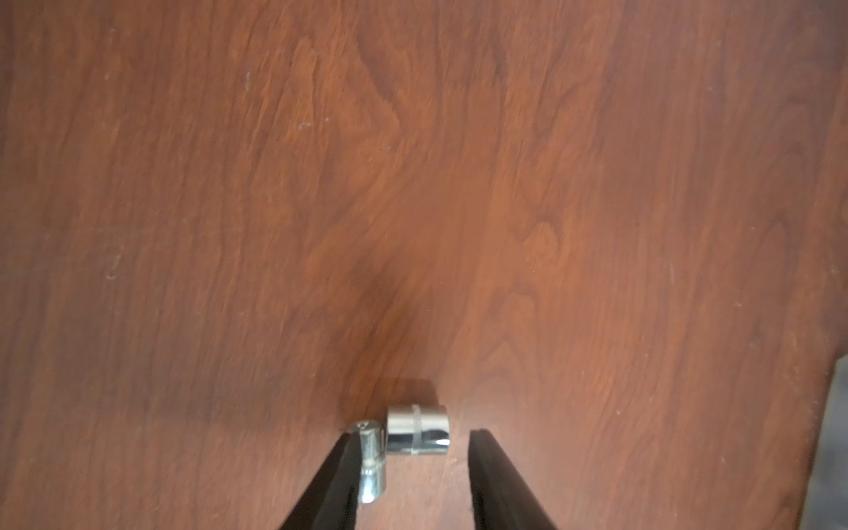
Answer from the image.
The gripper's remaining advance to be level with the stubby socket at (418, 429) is 0.013 metres.
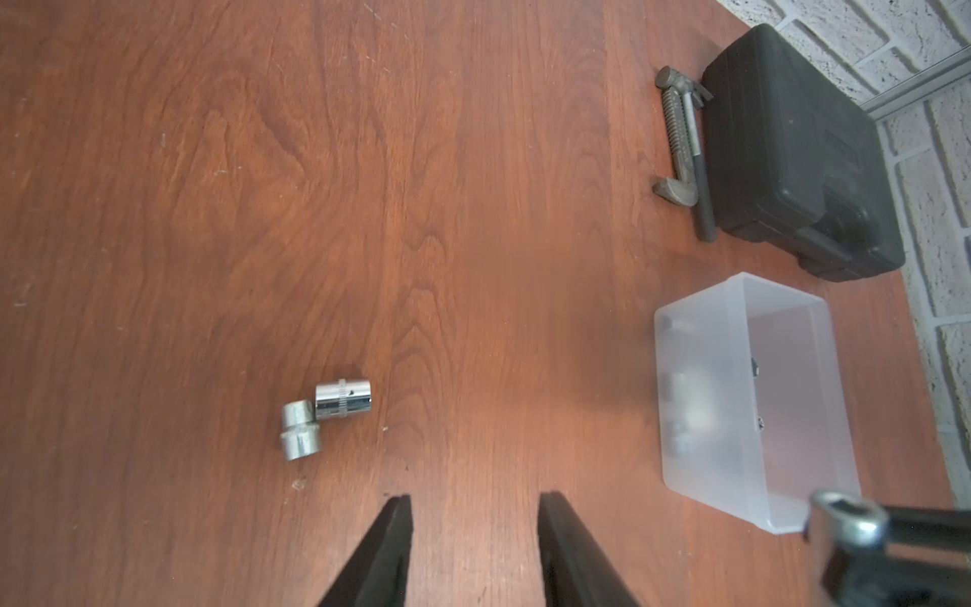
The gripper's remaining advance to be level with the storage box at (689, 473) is 0.099 metres.
